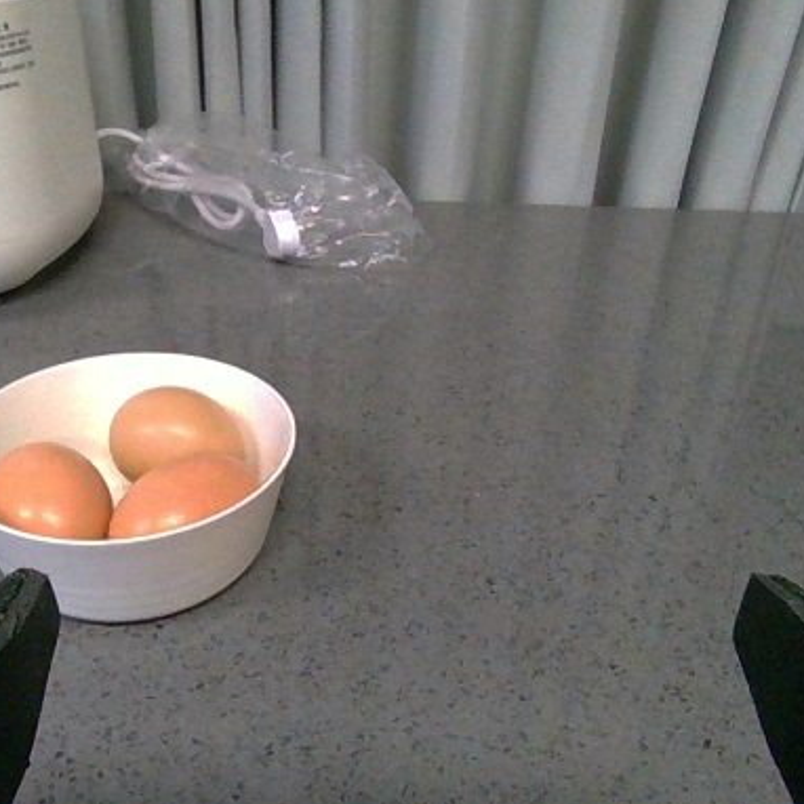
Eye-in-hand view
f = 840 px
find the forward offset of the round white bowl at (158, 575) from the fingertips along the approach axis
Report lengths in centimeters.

12.1

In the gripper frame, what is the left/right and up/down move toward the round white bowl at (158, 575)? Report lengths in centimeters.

left by 5.6; down by 10.4

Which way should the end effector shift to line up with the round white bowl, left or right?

left

